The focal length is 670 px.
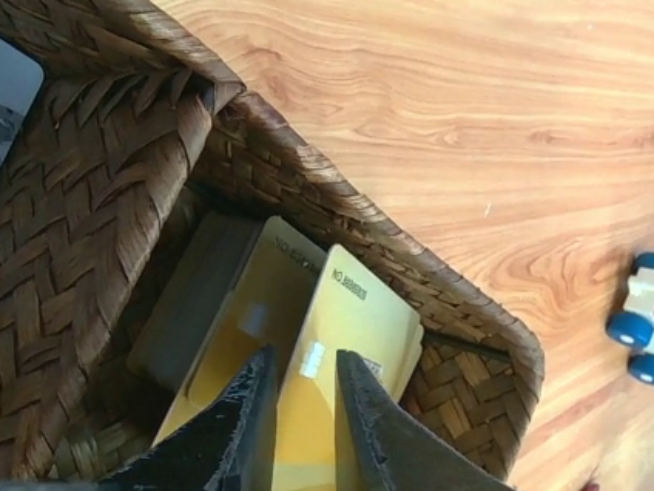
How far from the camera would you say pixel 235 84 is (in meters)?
0.11

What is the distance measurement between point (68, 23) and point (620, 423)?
496 mm

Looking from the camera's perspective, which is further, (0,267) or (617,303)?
(617,303)

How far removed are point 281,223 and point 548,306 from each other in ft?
0.81

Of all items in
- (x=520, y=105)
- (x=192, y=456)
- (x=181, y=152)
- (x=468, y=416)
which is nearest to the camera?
(x=192, y=456)

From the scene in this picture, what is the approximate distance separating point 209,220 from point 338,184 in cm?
7.6

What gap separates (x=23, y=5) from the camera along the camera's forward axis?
0.12m

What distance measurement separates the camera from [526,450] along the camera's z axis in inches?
15.42

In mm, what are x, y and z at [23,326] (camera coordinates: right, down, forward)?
(-53, 14, 114)

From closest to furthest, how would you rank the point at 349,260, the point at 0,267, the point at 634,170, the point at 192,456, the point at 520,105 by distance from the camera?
the point at 192,456
the point at 0,267
the point at 349,260
the point at 520,105
the point at 634,170

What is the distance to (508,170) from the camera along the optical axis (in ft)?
1.07

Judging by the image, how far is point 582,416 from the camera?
0.45 metres

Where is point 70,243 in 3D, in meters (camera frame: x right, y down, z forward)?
(-0.045, 0.000, 0.116)

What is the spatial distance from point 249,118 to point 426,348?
14.3cm

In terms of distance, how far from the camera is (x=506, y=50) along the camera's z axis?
0.31 m

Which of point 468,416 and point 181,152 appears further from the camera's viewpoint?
point 468,416

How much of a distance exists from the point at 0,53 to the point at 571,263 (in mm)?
333

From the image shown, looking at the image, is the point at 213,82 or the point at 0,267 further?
the point at 0,267

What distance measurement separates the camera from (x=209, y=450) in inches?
3.37

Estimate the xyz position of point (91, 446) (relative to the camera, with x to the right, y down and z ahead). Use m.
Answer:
(-0.068, 0.058, 0.187)

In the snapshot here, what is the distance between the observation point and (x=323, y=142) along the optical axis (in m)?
0.24

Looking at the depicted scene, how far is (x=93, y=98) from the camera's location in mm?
134

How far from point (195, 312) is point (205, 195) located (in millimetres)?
39
